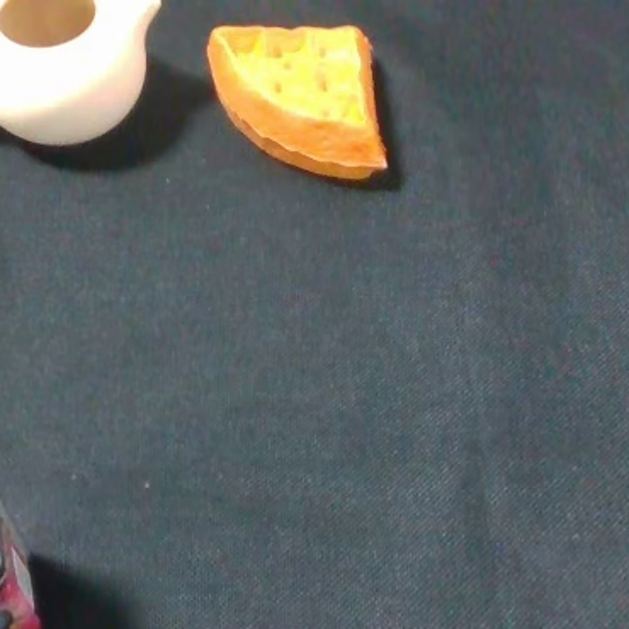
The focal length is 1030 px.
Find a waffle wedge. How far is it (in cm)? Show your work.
Location: (300, 97)
Edge pixels: (221, 103), (374, 103)
Span in the image = 374 − 221 = 153 px
Physical span ≈ 7.7 cm
Distance = focal length × physical span / span in the image = 1030 × 7.7 / 153 = 51.8 cm
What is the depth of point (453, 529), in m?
0.422
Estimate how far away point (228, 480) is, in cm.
43.7
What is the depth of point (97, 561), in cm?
42.0
